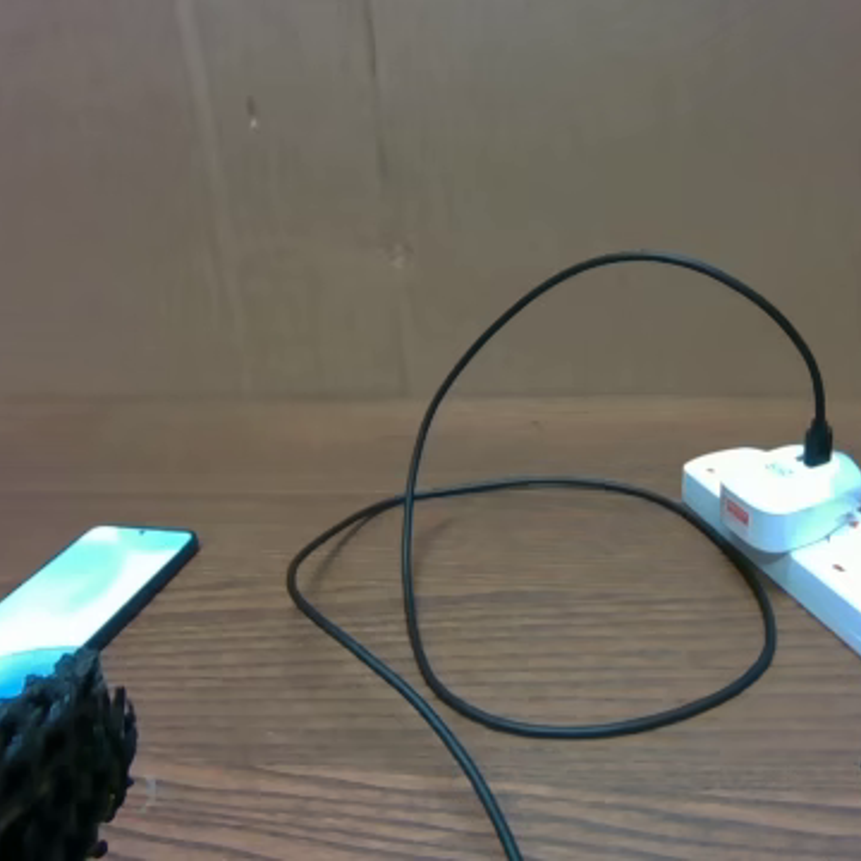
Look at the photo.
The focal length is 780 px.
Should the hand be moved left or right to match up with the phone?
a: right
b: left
b
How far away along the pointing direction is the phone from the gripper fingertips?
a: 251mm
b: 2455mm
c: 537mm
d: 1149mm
a
